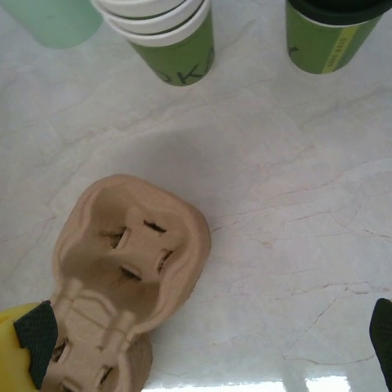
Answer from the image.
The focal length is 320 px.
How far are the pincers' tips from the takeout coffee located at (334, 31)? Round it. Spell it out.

Nine inches.

